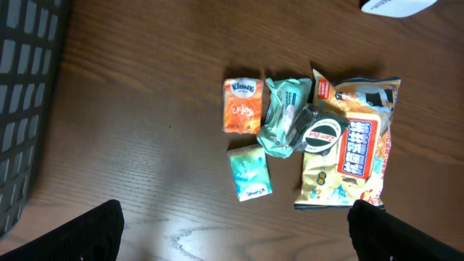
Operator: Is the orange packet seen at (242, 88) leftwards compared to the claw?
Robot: no
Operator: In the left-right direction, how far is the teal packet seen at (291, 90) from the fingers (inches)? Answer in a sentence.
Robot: Measured sideways from the fingers, the position of the teal packet seen at (291, 90) is 3.1 in to the right.
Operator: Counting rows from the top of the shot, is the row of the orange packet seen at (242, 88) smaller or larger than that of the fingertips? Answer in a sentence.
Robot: The row number is smaller for the orange packet seen at (242, 88).
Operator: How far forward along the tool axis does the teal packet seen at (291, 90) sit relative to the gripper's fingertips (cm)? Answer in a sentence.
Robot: The approach-axis offset between the TCP and the teal packet seen at (291, 90) is 24.7 cm.
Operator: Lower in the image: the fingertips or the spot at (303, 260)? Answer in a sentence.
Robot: The spot at (303, 260) is lower in the image.
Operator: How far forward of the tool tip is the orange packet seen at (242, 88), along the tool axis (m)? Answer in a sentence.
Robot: Along the gripper's pointing direction, the orange packet seen at (242, 88) lies ahead of the fingertips by 0.236 m.
